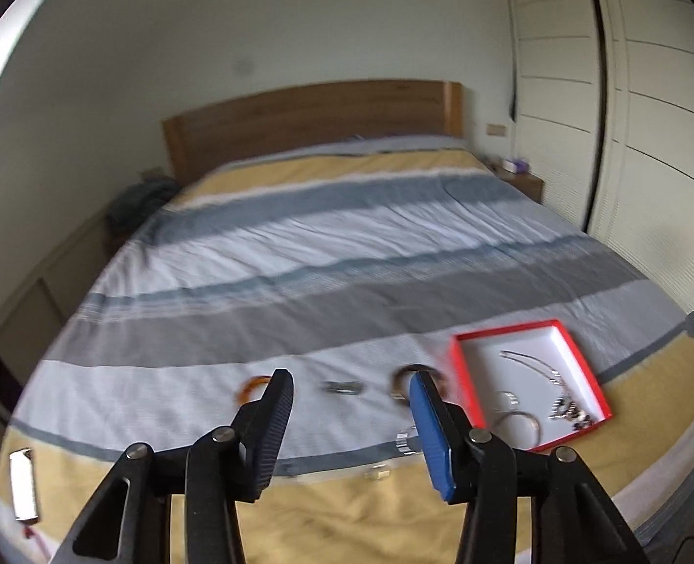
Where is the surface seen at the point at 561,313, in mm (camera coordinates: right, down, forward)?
(426, 56, 488)

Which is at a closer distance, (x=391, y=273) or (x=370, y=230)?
(x=391, y=273)

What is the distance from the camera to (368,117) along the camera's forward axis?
162.4cm

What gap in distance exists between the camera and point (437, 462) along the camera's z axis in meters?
0.07

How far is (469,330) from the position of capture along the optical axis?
48.8 centimetres

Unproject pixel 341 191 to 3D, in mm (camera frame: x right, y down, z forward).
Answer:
(-23, -358, 1158)

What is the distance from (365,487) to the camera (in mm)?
292

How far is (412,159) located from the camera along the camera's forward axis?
1407mm

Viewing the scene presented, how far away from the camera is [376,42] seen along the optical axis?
140.4cm

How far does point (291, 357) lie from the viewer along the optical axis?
0.48 meters

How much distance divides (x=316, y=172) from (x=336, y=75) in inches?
29.63

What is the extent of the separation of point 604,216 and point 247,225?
1781mm

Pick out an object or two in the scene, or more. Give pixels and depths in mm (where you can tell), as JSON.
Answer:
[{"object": "red-rimmed white box", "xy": [578, 361], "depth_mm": 363}, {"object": "wooden headboard", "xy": [306, 118], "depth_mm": 1585}, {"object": "amber bangle", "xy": [252, 386]}, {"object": "bed", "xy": [325, 241], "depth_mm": 806}, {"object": "brown bangle", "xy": [401, 375]}, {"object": "nightstand", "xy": [521, 179], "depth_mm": 1631}]

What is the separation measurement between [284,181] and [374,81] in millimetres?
885

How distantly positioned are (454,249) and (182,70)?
73.17 inches

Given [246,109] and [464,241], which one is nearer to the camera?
[464,241]

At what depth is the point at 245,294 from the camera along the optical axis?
640mm

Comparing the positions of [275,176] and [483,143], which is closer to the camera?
[275,176]
